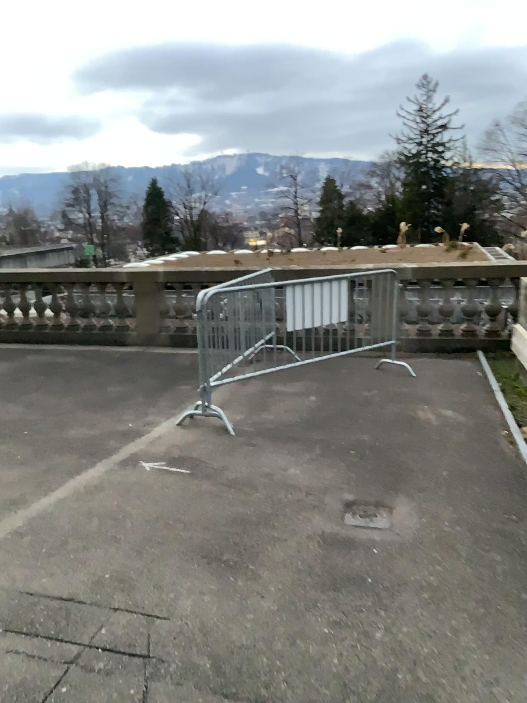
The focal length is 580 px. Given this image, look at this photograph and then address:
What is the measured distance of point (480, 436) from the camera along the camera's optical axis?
439cm

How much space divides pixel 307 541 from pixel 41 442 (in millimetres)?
2481

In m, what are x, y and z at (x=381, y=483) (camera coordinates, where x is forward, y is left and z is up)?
(3.73, -0.76, -0.89)

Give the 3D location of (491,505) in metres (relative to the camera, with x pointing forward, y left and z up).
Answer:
(3.39, -1.33, -0.94)

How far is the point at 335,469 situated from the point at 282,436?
27.3 inches

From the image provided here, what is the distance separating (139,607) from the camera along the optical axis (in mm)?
2549

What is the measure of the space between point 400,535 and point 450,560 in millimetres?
307

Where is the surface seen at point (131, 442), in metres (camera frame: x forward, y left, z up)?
(4.50, 1.01, -0.76)

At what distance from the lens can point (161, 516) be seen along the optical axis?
3.34 m

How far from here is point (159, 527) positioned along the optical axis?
3221 mm

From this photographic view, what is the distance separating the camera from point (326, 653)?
89.3 inches

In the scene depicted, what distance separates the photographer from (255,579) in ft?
9.00

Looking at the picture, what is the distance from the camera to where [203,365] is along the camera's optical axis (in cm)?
495

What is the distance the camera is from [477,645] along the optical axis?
2287mm

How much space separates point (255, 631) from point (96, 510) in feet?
4.61

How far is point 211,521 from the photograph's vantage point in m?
3.28

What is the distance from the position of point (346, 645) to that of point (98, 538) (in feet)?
4.76
